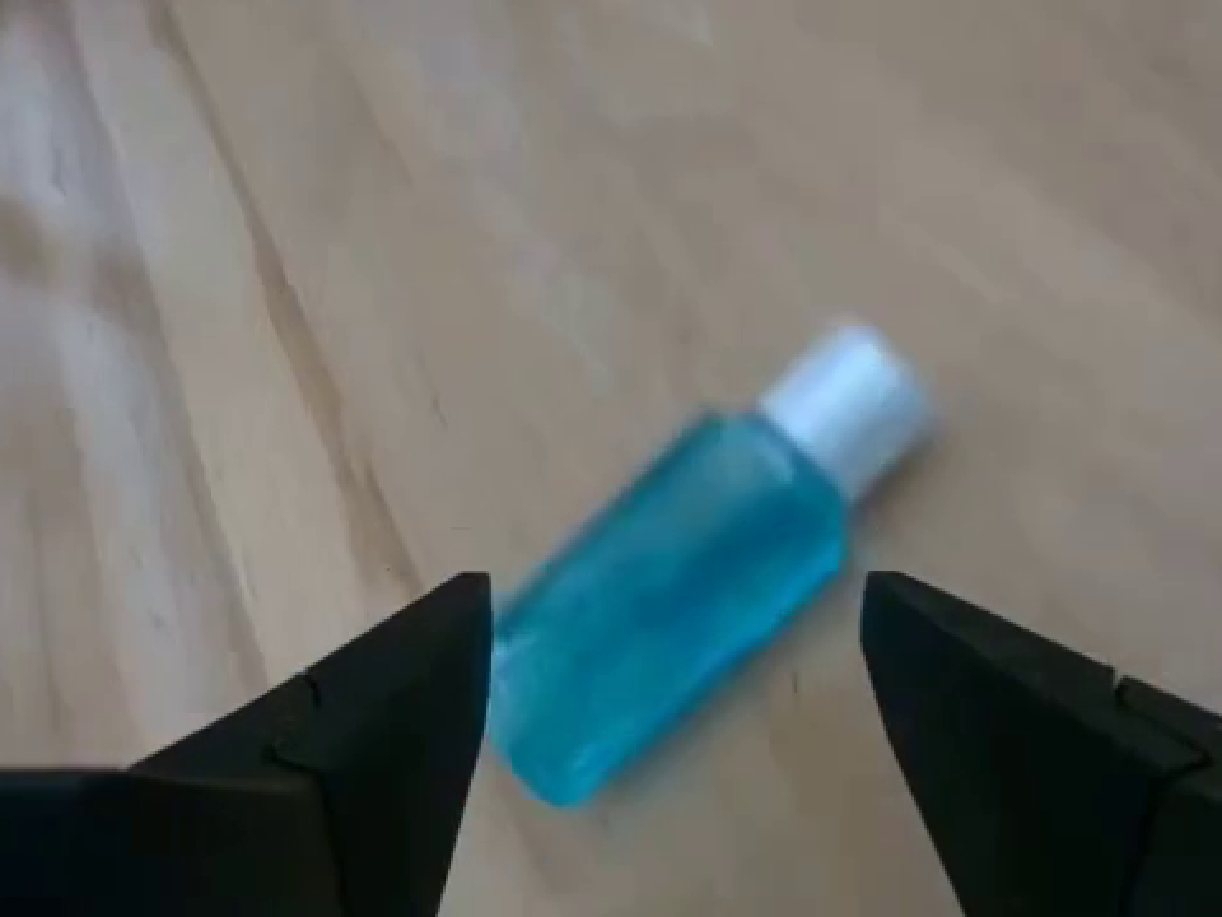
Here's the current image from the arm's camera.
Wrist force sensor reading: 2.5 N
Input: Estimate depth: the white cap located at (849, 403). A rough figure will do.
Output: Approximately 5 inches
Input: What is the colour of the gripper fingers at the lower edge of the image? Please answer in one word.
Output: Black
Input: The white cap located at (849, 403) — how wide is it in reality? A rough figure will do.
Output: Approximately 1 inch
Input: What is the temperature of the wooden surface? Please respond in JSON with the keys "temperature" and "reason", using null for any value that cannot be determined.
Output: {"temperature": null, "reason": "The temperature of the surface cannot be determined from a photograph."}
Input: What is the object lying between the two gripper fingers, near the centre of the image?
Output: A capped bottle
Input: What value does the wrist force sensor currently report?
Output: The wrist force sensor reports 2.5 N.
